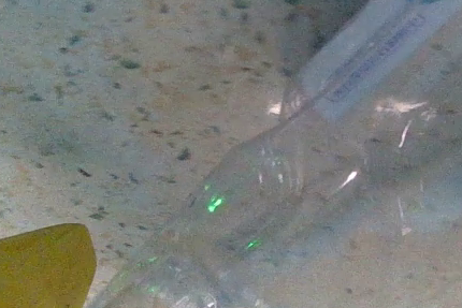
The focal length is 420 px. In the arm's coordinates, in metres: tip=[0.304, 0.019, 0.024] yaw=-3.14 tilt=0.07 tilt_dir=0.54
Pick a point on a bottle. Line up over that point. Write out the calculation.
Bottle: pixel (369, 191)
Spot straight below the gripper: (300, 200)
Gap right in the image ≈ 0.017 m
Gap up in the image ≈ 0.004 m
Image right, in the arm's axes = (cos(yaw), sin(yaw)) = (cos(-3.14), sin(-3.14)) = (-1.000, -0.002)
Image up, in the arm's axes = (-sin(yaw), cos(yaw)) = (0.002, -1.000)
Move = gap right × image right + gap up × image up = 0.017 × (-1.000, -0.002) + 0.004 × (0.002, -1.000) = (-0.017, -0.004) m
Target = tip + move = (0.304, 0.019) + (-0.017, -0.004) = (0.287, 0.015) m
Length of the move = √((-0.017)² + (-0.004)²) = 0.017 m
Lined up before moving (within 0.02 m)? 0.017 < 0.02, so yes
